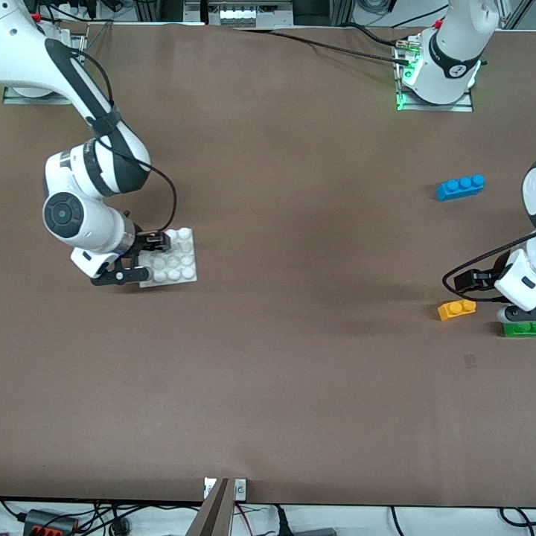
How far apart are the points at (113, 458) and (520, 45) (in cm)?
147.1
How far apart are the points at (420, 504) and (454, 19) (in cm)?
101.5
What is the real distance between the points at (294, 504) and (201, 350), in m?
0.359
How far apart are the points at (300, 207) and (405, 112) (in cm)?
38.7
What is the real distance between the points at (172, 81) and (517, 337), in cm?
103.1
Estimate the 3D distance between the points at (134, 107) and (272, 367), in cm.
74.9
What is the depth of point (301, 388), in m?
1.030
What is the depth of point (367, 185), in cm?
118.8
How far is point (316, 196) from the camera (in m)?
1.181
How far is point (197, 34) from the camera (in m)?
1.321
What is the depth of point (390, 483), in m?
0.971
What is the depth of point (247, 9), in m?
2.218
